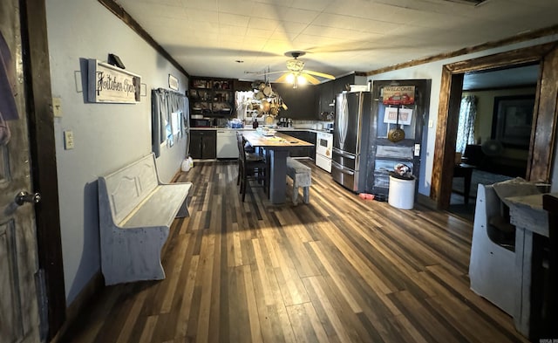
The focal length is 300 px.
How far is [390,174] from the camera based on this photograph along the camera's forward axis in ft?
14.9

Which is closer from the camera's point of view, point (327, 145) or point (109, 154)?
point (109, 154)

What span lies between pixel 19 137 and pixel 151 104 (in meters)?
2.55

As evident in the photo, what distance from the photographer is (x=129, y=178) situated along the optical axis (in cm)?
266

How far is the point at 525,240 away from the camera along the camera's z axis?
1.80m

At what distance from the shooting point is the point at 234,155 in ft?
26.0

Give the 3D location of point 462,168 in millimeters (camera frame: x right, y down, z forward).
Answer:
(2765, -53, 4457)

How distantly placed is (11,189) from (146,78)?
2.58 metres

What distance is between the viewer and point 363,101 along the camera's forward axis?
4.70 m

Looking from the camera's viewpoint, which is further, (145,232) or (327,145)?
(327,145)

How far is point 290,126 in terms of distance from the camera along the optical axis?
8695 millimetres

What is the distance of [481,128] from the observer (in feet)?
25.3

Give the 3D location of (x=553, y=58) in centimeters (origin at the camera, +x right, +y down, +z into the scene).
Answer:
(261, -108, 281)

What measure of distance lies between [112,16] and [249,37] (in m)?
1.56

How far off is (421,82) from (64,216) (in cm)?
459

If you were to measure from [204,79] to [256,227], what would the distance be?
5661mm

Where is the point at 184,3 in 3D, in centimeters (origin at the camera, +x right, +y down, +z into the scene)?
(-81, -144, 255)

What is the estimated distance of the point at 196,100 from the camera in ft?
26.1

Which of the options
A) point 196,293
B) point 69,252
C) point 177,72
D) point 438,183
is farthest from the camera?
point 177,72

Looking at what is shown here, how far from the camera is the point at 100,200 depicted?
216cm

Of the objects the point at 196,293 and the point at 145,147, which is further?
the point at 145,147

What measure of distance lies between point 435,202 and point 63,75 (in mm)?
4467

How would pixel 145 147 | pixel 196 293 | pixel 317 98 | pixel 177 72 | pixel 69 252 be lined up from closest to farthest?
1. pixel 69 252
2. pixel 196 293
3. pixel 145 147
4. pixel 177 72
5. pixel 317 98
